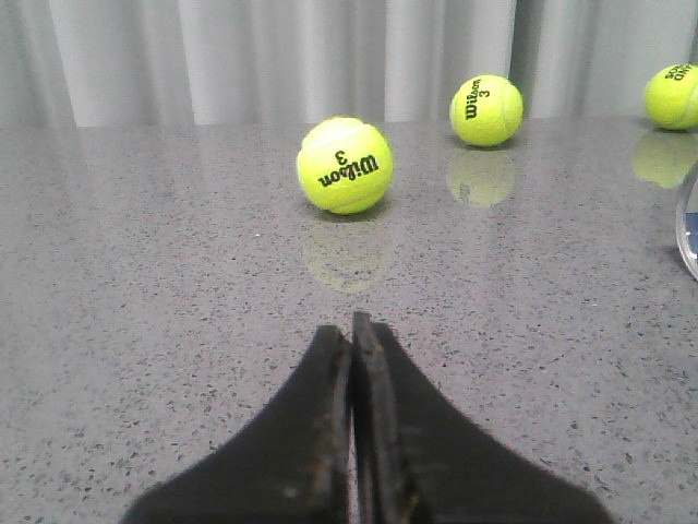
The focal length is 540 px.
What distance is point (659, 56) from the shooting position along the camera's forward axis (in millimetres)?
593

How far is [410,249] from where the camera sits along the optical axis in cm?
33.0

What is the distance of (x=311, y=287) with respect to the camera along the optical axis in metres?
0.291

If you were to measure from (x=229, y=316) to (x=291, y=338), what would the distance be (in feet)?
0.126

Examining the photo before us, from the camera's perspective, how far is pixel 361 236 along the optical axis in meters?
0.348

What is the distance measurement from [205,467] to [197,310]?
0.217 m

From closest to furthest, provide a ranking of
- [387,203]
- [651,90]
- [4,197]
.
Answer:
[387,203]
[4,197]
[651,90]

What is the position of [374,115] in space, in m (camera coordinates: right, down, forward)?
(0.030, -0.150, 0.645)

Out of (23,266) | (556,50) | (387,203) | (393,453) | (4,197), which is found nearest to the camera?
(393,453)

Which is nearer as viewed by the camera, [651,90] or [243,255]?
[243,255]

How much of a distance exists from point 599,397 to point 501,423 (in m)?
0.043

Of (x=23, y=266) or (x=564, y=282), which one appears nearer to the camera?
(x=564, y=282)

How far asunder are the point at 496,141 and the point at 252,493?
1.586ft

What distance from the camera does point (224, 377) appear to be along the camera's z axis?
226 millimetres

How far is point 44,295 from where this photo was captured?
0.291m

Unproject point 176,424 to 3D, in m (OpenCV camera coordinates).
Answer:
(-0.065, 0.069, 0.203)

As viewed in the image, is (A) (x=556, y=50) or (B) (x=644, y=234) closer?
(B) (x=644, y=234)

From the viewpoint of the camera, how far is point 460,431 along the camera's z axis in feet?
0.230

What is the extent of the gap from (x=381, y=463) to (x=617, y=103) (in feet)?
2.192

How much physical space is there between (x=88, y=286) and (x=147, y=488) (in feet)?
0.502

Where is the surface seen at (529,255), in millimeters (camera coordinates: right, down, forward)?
(106, 9, 319)

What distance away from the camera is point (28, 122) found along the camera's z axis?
2.083ft

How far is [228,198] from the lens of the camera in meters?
0.417
